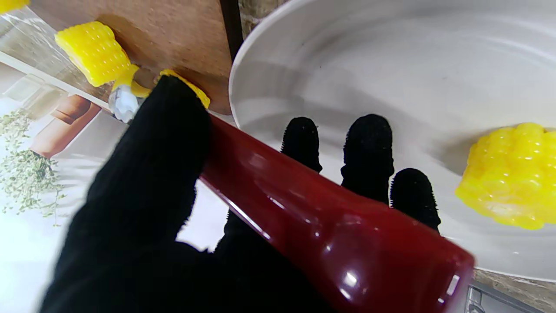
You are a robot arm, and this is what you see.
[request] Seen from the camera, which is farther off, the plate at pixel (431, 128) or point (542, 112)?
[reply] The plate at pixel (431, 128).
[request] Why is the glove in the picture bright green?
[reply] It isn't green; it's black.
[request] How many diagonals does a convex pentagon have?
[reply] A convex pentagon has five diagonals.
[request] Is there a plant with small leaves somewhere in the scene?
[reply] Yes, there is a leafy plant off to the left side.
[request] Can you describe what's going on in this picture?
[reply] A black-gloved hand holds a shiny red object near a white dish with a yellow piece that looks like corn, with more yellow pieces on a brown surface and a plant to the side.
